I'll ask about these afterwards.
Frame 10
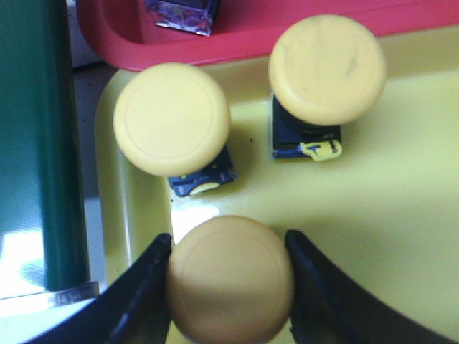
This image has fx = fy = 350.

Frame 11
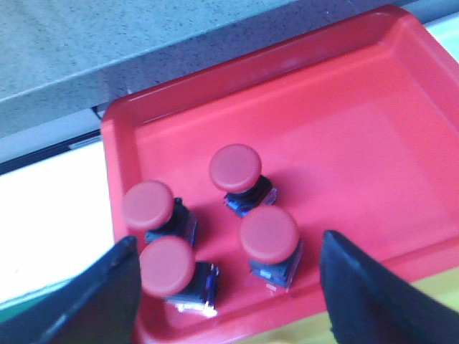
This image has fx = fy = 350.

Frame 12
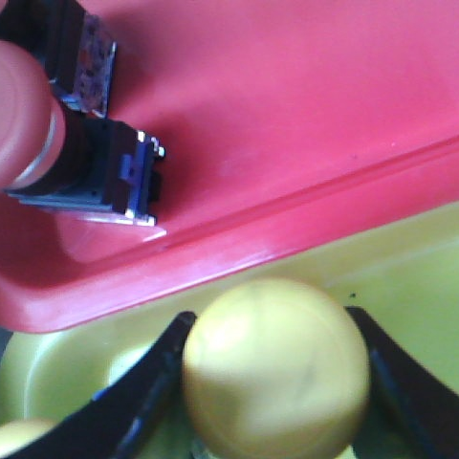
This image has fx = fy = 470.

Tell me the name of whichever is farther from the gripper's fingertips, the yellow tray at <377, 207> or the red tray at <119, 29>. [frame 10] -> The red tray.
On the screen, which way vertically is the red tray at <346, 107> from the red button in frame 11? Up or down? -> Up.
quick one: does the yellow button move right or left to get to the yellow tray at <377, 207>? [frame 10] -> Right.
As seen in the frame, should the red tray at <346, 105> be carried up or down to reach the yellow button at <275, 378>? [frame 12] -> Down.
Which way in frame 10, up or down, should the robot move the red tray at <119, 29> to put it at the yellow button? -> Down.
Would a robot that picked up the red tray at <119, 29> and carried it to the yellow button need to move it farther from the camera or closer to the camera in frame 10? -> Closer.
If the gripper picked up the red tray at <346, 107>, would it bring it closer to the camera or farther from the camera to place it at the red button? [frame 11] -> Closer.
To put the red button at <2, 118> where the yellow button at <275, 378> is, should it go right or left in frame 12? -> Right.
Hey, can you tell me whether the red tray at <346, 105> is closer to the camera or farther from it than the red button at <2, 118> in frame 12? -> Farther.
